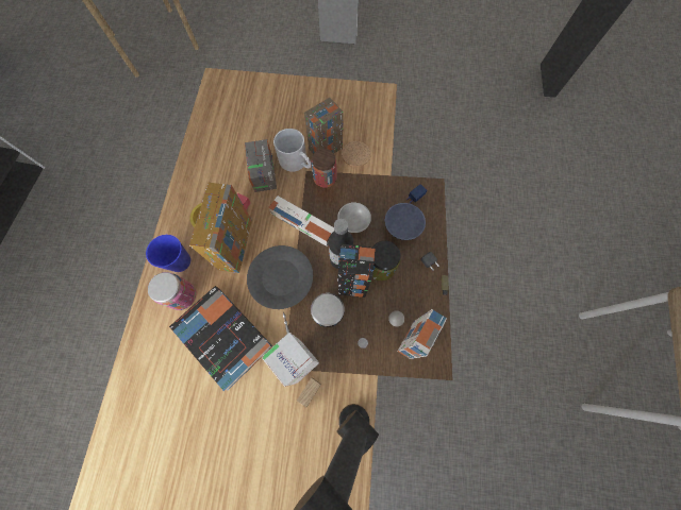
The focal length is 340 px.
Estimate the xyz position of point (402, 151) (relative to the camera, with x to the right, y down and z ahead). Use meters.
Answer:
(0.330, -0.549, 1.783)

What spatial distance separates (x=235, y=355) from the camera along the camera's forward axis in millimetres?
819

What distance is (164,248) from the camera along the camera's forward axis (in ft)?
2.940

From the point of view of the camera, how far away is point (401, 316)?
846mm

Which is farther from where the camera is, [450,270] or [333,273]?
[450,270]

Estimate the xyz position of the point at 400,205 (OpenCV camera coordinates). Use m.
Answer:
(0.171, -0.141, 0.959)

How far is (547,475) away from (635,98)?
2.035m

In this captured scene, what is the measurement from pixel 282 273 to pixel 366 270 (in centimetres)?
30.4

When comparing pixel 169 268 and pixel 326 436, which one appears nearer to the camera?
pixel 326 436

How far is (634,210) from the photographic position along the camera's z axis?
1673 mm

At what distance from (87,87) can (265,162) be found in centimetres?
171.1

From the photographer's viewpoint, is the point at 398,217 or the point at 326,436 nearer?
the point at 326,436

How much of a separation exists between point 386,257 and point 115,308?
4.374ft

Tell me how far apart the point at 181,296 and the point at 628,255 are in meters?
1.918

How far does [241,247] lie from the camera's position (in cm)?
90.5

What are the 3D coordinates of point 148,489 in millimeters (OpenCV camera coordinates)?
(-431, 526, 756)

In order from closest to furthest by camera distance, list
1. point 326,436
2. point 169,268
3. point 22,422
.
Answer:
point 326,436, point 169,268, point 22,422

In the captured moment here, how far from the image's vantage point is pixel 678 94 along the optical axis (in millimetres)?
1913

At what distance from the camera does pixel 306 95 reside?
112.1cm

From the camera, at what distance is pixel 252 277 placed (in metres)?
0.902

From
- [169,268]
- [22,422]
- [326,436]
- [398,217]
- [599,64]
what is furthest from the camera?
[599,64]

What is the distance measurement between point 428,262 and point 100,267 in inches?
59.46

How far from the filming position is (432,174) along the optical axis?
173.7 centimetres
